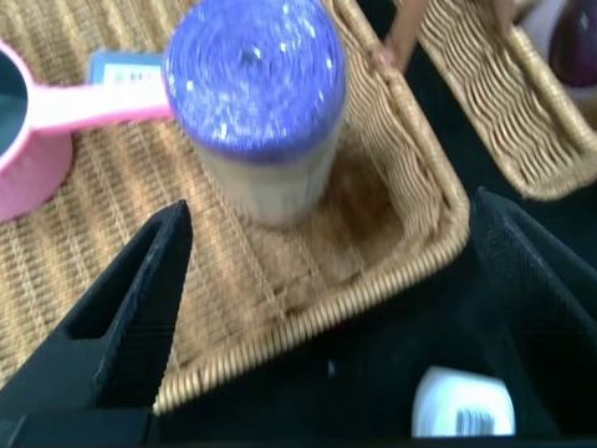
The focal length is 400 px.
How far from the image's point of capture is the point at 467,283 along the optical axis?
0.766 ft

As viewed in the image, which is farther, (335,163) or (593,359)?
(335,163)

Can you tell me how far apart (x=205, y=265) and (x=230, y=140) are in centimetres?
13.3

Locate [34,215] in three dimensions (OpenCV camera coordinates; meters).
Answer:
(-0.152, -0.005, 0.230)

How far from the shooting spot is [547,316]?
8.6 cm

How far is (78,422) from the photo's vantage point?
6.1cm

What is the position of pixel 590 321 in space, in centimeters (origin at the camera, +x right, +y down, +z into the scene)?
(5.5, 1.9, 7.6)

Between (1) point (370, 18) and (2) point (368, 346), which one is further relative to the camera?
(1) point (370, 18)

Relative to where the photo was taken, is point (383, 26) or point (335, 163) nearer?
point (335, 163)

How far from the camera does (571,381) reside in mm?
80

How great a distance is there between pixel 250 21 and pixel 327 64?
25 millimetres

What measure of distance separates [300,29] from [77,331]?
9.5 cm

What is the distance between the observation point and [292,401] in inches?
8.57

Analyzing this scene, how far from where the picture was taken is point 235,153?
0.363 feet

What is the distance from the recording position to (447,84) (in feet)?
0.86

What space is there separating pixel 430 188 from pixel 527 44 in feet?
0.28

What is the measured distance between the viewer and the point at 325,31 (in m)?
0.12
